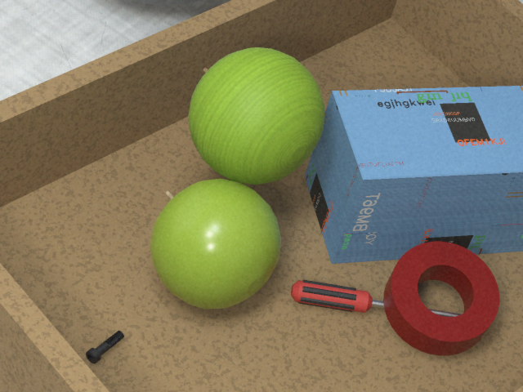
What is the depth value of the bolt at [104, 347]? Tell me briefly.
Looks like 70.5 cm.
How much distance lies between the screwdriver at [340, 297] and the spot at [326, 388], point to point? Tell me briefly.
roughly 5.4 cm
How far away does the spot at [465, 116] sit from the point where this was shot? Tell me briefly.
Maybe 76.8 cm.
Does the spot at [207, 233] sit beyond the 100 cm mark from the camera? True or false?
False.
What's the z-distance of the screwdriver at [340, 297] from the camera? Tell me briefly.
Estimated at 74.9 cm.
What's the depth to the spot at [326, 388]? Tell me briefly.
The camera is 72.2 cm from the spot at [326, 388].
